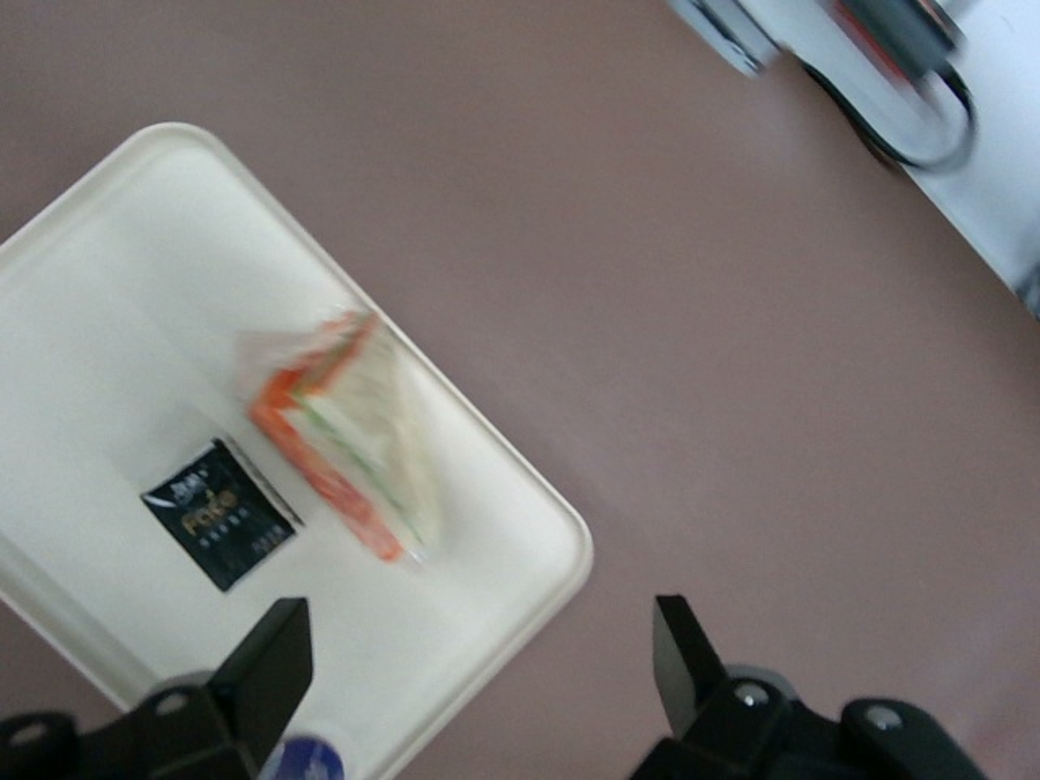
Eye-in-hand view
Would cropping away the right half of this picture keep the sandwich in view?
yes
Would you be wrong to say the sandwich is in neither the centre nor the right of the picture?
no
If you counted objects on each side of the photo's vertical midline, which side's count, right or left, would leave out the cream tray located at (132,293)?
right
